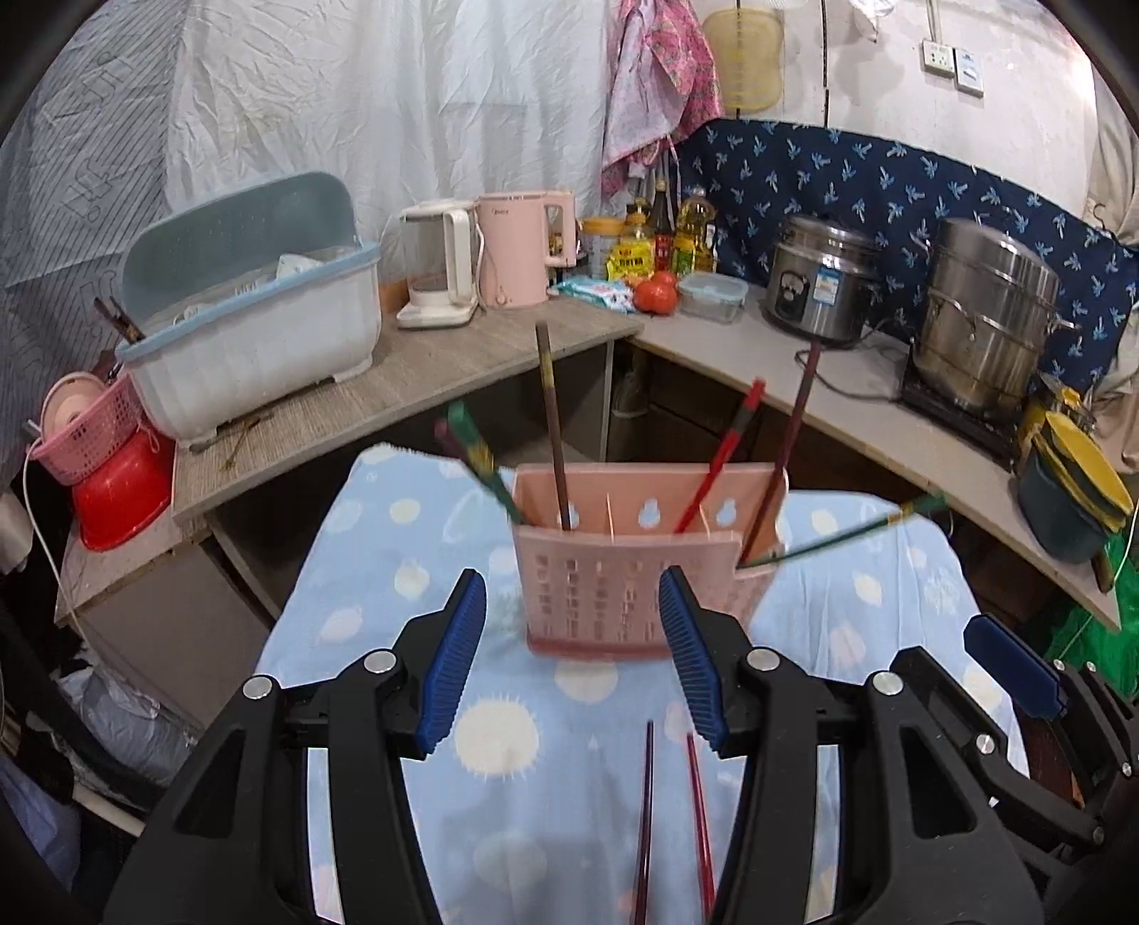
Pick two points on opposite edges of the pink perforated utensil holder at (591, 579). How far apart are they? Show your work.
Physical size: about 13.7 cm
Opposite edges: (518, 561), (737, 560)
Size in pixels = sqrt((737 - 518)^2 + (561 - 560)^2) = 219 px
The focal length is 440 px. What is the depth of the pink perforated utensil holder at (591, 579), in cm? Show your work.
Distance from the camera = focal length * physical size / size in pixels = 440 * 13.7 / 219 = 27.5 cm
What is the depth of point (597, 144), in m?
0.940
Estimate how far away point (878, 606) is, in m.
0.337
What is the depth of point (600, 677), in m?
0.312
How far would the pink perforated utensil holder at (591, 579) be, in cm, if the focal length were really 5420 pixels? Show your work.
Distance from the camera = focal length * physical size / size in pixels = 5420 * 13.7 / 219 = 339.1 cm
